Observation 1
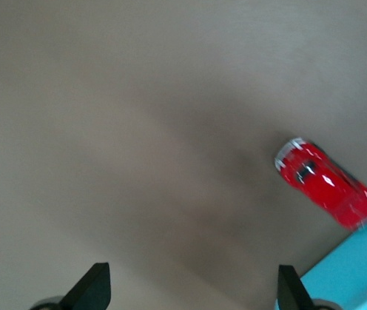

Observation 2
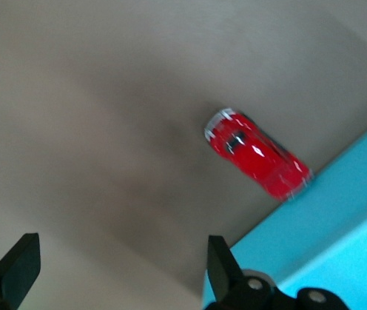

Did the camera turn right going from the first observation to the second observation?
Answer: yes
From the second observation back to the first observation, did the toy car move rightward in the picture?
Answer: yes
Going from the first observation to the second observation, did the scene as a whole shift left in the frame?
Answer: yes
